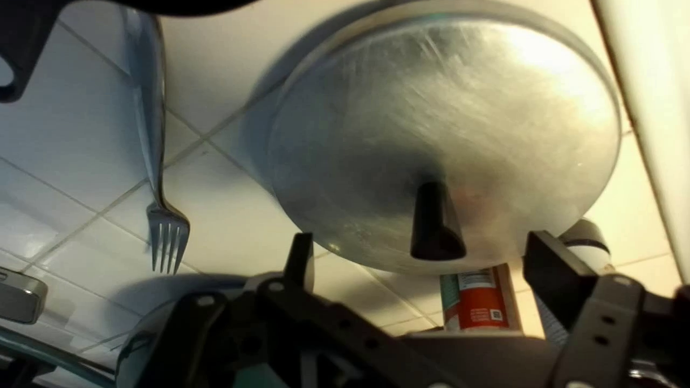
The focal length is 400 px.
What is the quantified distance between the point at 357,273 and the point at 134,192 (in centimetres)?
15.7

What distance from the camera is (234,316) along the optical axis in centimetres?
10.8

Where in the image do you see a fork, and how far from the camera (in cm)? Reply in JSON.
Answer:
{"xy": [157, 161], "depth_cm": 20.6}

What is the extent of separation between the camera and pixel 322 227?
212mm

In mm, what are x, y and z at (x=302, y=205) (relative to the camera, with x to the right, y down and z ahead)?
(-23, 4, 202)

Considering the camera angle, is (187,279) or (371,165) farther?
(187,279)

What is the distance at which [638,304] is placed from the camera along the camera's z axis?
0.339 ft

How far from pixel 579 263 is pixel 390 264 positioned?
11.7cm

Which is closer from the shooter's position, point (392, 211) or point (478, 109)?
point (478, 109)

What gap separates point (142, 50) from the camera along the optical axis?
169 millimetres

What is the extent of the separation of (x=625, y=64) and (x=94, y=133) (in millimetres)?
255

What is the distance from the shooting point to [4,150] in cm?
22.3

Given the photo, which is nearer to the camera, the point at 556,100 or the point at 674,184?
the point at 556,100

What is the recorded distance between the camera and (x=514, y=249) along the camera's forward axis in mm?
207

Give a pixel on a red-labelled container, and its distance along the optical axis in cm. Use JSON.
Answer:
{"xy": [482, 305], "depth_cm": 23.1}

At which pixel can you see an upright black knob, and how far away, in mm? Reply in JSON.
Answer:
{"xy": [437, 226], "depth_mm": 155}

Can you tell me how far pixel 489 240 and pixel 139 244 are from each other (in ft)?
0.774

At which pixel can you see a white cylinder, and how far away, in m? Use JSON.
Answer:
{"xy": [588, 250], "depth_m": 0.213}

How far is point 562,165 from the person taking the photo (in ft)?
0.527

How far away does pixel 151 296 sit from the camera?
0.340 meters

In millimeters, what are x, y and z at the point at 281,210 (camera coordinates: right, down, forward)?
(-41, 8, 245)
